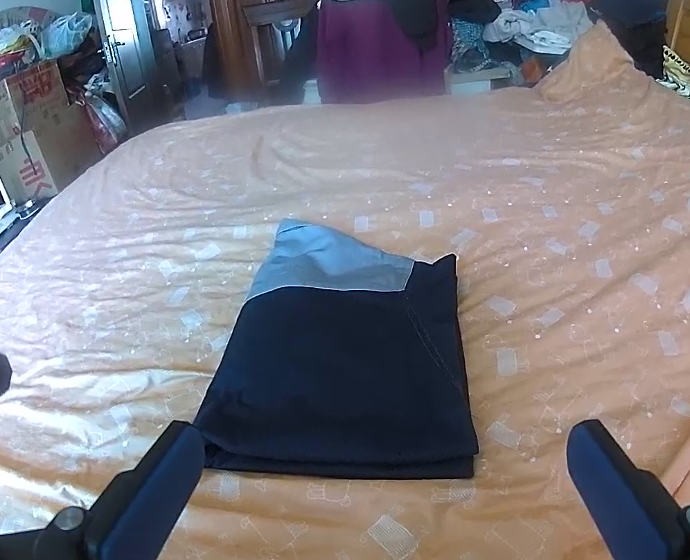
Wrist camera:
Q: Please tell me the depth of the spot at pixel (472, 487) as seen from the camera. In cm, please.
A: I'd say 31cm.
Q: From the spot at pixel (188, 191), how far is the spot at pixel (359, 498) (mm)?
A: Best guess: 787mm.
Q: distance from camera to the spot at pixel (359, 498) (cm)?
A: The spot at pixel (359, 498) sits about 31cm away.
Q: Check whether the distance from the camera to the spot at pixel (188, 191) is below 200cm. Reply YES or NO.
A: YES
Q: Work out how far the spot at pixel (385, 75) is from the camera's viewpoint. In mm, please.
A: The depth is 1504mm.
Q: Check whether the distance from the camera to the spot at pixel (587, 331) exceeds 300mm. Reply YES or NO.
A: YES
